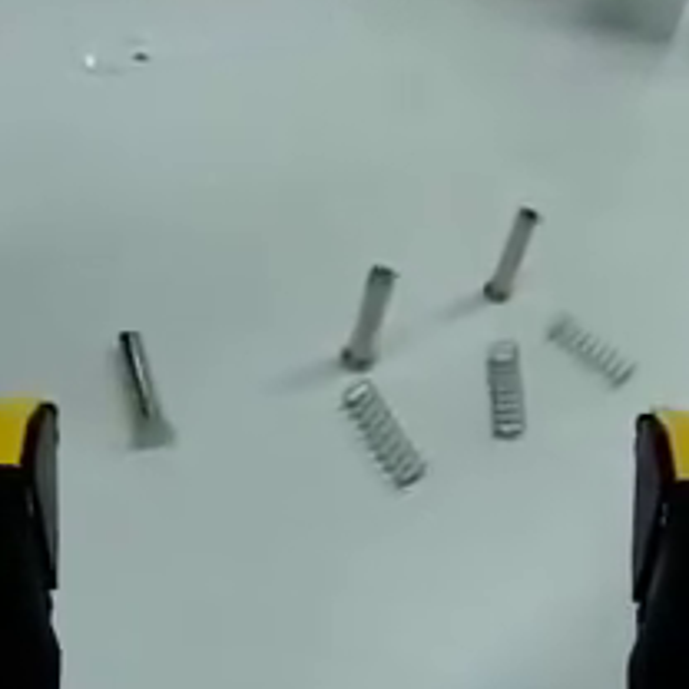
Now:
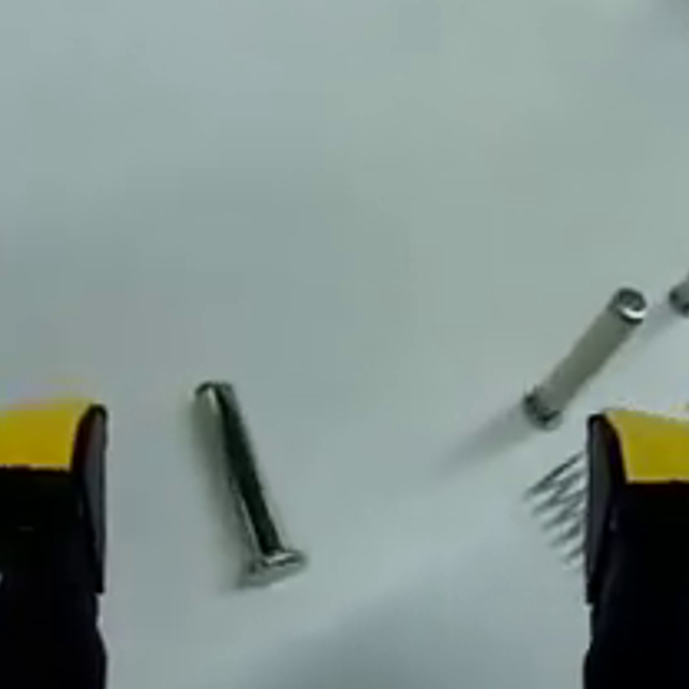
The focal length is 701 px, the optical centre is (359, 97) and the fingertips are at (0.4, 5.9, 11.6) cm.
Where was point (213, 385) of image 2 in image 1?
[126, 333]
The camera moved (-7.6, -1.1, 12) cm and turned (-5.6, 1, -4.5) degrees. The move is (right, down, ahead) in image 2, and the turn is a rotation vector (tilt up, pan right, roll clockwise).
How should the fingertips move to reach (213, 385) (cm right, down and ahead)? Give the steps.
Match in image 1: (126, 333)
Lens distortion: large, but it has little effect on this depth
Corrected for the turn = (126, 333) rotated by (5.6, -1, 4.5) degrees = (104, 241)
Shift in y = 241 - 385 = -144 px
Pixels from centre = 241 - 97 = 144 px
Depth = (focal length * move down - pixels from centre * move ahead) / shift = (701 * (-1.1) - 144 * 12) / (-144) = (-771.1 - 1728) / (-144) = -2499.1 / (-144) = 17.4 cm
Right of the camera ~ -3.9 cm
Down from the camera ~ 7.7 cm
Offset = (right, down, depth) - fingertips = (-3.9, 7.7, 17.4) - (0.4, 5.9, 11.6) = (-4.3, 1.8, 5.8) cm
Would closing now pinch that exact spot? no
